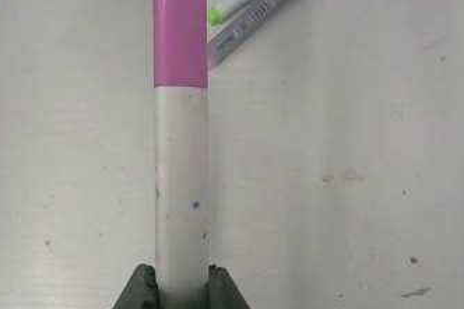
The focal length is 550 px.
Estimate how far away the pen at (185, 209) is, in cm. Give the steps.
Actual size ≈ 1.2 cm
Endpoints: (155, 209), (207, 209)
Size in pixels = 207 − 155 = 52 px
Depth = focal length × actual size / size in pixels = 550 × 1.2 / 52 = 12.7 cm
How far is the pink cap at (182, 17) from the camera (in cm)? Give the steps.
Actual size ≈ 1.2 cm
Endpoints: (154, 17), (206, 17)
Size in pixels = 206 − 154 = 52 px
Depth = focal length × actual size / size in pixels = 550 × 1.2 / 52 = 12.7 cm
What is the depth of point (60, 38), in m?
0.309
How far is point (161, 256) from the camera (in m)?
0.125
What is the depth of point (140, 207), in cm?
29.1
